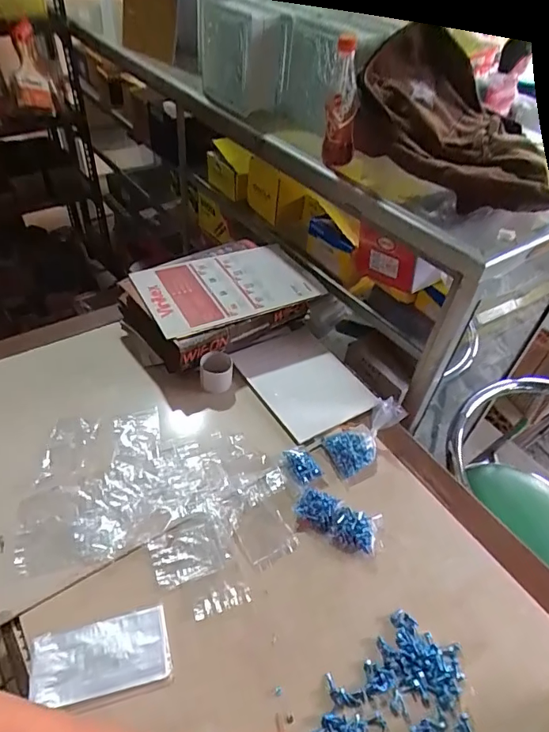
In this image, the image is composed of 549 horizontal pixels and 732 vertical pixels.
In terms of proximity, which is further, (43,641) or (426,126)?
(426,126)

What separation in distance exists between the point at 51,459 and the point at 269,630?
43.4 centimetres

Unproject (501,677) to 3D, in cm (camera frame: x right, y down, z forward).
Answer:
(28.8, 39.6, 59.9)

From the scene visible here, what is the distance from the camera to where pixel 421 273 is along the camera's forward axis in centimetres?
88.2

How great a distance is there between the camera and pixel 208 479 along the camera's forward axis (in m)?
0.755

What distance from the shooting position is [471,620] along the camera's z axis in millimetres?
640

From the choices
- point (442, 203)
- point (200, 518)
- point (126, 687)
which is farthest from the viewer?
point (442, 203)

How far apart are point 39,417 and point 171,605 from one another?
0.492m

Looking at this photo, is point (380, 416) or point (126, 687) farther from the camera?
point (380, 416)

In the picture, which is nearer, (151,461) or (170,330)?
(151,461)

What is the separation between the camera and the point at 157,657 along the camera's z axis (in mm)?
582

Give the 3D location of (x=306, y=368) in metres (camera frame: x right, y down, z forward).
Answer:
(0.063, 0.005, 0.933)

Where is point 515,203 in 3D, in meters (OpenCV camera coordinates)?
(0.395, -0.267, 0.772)

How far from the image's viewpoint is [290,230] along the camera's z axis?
131.2 centimetres

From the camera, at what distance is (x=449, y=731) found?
553mm

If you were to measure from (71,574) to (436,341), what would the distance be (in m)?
0.662

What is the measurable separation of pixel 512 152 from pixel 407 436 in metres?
0.518

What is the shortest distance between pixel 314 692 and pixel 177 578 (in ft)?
0.737

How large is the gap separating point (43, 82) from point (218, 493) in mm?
1680

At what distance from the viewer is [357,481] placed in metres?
0.778

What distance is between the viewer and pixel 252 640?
1.973ft

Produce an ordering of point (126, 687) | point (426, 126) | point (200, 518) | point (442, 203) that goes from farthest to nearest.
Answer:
point (442, 203) → point (426, 126) → point (200, 518) → point (126, 687)

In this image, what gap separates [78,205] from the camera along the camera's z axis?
6.988ft
